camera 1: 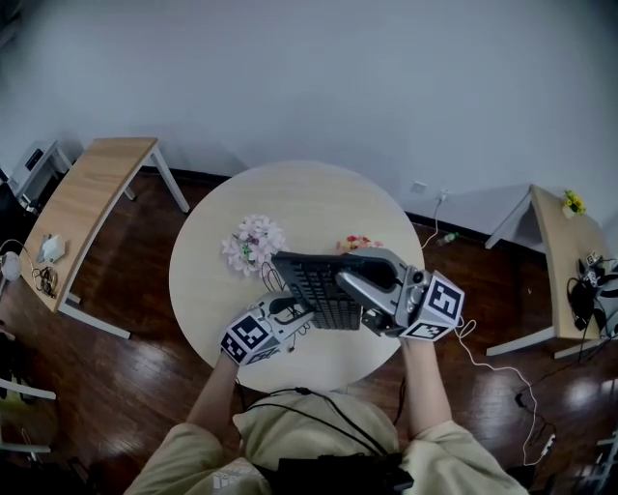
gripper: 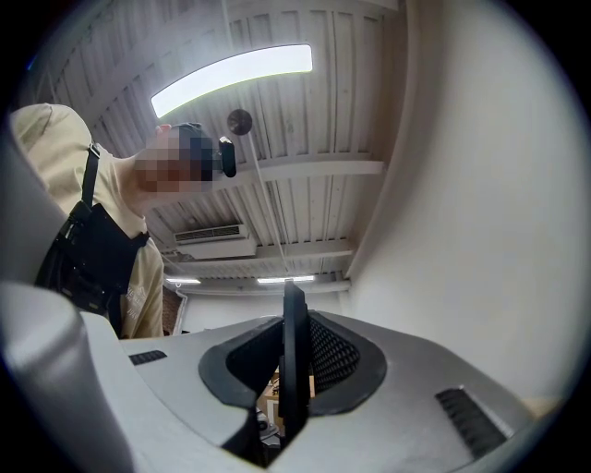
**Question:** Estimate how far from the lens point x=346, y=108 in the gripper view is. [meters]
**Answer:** 1.09 meters.

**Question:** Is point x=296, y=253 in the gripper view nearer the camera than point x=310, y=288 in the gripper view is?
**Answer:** yes

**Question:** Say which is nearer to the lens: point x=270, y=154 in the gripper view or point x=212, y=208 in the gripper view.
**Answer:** Point x=270, y=154 in the gripper view sits closer.

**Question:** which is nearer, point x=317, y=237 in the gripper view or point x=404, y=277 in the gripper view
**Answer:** Closer: point x=404, y=277 in the gripper view

